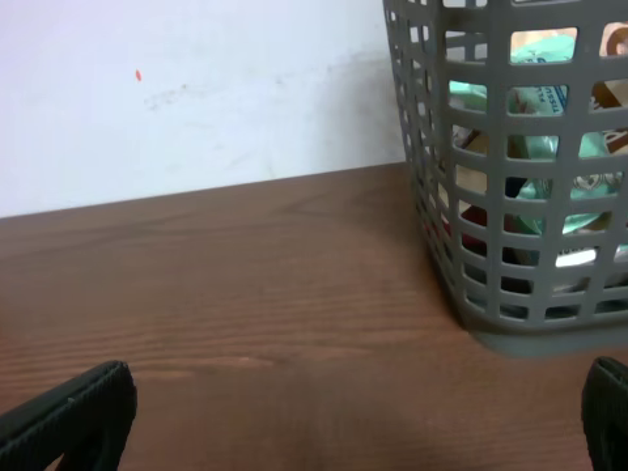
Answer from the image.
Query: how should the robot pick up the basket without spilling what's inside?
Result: keep it upright and lift slowly
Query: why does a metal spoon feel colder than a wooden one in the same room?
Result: metal conducts heat away from your hand faster than wood does.
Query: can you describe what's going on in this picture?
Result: a gray plastic basket with rectangular holes stands on a brown wood-grain surface, with some mint-green packaging and other items showing through its sides. behind it is a white wall with a small red mark and a few faint smudges. dark gripper fingers poke in at the two bottom corners.
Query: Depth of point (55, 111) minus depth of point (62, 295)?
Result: Point (55, 111) is farther by 13.1 cm.
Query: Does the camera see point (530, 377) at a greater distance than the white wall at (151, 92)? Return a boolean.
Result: False
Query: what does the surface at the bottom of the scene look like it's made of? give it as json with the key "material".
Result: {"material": "wood or wood-look laminate"}
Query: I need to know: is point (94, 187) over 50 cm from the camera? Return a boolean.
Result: True
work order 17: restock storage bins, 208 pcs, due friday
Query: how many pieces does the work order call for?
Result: 208 pcs
